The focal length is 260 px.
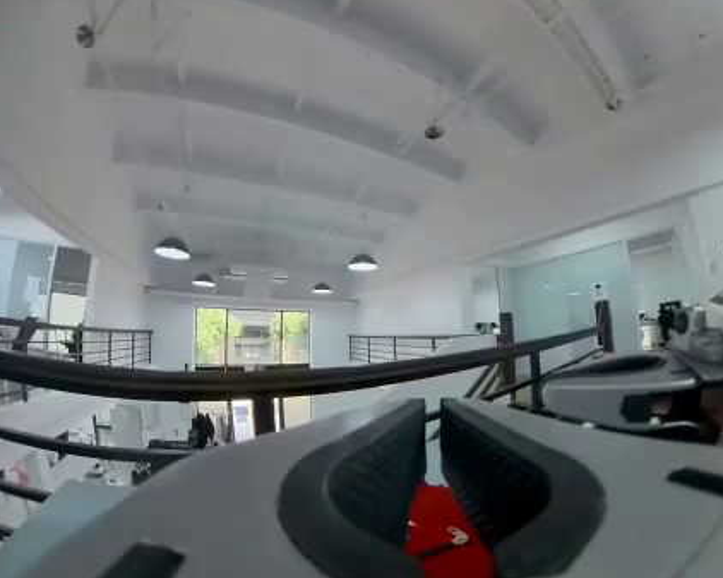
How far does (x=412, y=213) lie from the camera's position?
17.304ft

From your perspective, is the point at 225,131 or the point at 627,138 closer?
the point at 627,138

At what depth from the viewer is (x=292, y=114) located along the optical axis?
2.969m

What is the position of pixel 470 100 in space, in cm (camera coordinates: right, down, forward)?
(111.3, -210.9, 225.1)

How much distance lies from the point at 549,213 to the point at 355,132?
9.467ft

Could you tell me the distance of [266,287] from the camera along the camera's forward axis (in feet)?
22.286

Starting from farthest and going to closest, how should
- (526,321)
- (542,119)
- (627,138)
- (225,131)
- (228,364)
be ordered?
(228,364), (526,321), (225,131), (542,119), (627,138)

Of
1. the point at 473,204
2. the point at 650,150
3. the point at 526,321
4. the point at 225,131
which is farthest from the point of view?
the point at 526,321

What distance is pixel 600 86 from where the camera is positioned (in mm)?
1425

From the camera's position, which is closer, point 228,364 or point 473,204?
point 473,204

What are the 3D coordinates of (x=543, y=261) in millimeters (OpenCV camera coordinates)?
(3694, -520, 4393)

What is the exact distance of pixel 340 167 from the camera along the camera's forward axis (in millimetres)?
4150

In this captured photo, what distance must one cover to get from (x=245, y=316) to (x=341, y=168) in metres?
5.552

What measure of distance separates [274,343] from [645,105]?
31.301ft

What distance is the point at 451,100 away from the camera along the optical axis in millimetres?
2394

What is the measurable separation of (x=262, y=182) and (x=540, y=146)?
14.511 feet

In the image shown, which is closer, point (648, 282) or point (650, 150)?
point (650, 150)

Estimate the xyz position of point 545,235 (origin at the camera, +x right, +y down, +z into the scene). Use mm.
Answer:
(2353, -672, 2729)

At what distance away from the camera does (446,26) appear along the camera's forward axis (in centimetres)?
159.3

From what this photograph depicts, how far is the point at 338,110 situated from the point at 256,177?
6.483 feet

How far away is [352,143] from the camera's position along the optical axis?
3328mm

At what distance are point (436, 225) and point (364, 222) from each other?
1.789 m

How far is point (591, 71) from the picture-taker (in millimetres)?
1313
